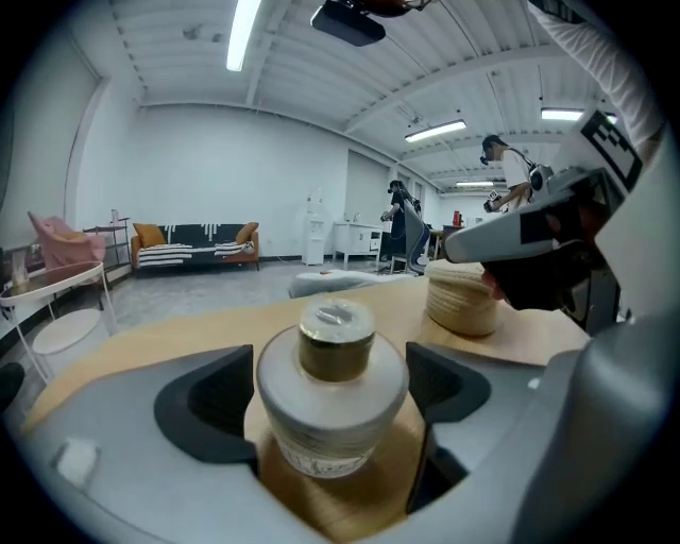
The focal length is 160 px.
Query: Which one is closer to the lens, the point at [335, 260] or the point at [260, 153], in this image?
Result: point at [260, 153]
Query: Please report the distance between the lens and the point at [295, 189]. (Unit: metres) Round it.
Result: 2.8
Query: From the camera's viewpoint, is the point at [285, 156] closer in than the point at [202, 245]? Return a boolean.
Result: False
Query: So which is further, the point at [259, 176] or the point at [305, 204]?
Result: point at [305, 204]
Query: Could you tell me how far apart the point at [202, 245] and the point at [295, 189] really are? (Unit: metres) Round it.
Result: 1.9
